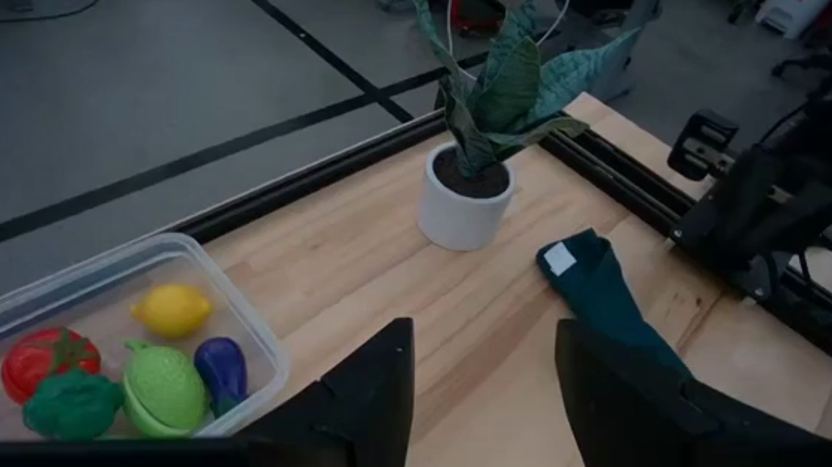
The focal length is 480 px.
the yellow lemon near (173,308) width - 4.7 cm.
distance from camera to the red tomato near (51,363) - 32.5 cm.
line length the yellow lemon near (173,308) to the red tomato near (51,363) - 8.3 cm.
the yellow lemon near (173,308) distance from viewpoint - 38.0 cm.
